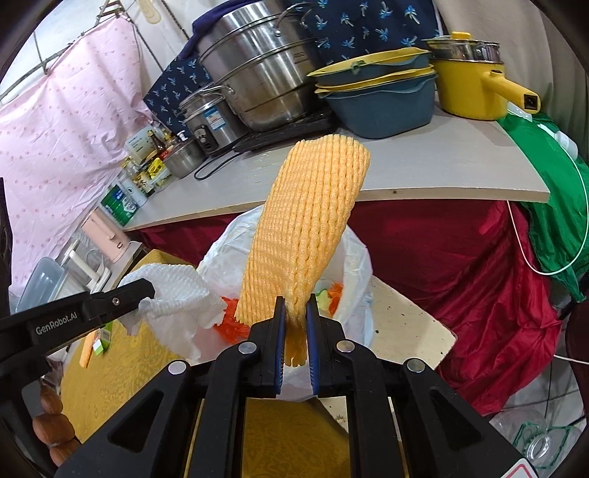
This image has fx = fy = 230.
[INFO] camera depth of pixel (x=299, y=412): 28.7 centimetres
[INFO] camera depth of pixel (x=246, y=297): 14.7 centimetres
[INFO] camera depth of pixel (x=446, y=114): 32.3 centimetres
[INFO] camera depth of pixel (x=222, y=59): 35.3 centimetres
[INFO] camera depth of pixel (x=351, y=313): 18.4 centimetres
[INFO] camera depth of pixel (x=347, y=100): 29.9 centimetres
